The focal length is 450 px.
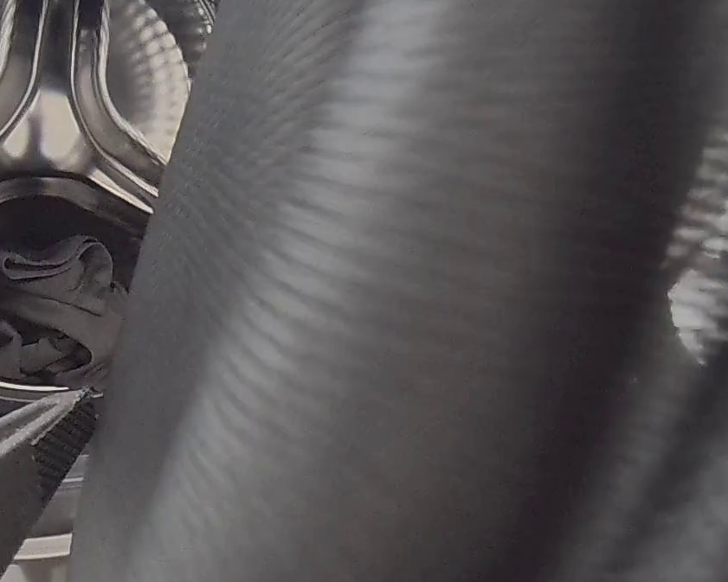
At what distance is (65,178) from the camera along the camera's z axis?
0.394 metres

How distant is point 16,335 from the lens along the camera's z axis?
267 millimetres

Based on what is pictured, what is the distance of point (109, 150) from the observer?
41.6 cm

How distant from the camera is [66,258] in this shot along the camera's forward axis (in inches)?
12.00

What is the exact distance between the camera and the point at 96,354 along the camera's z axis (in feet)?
0.971

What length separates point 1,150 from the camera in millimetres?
340

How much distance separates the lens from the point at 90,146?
1.308 feet

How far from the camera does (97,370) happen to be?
296mm
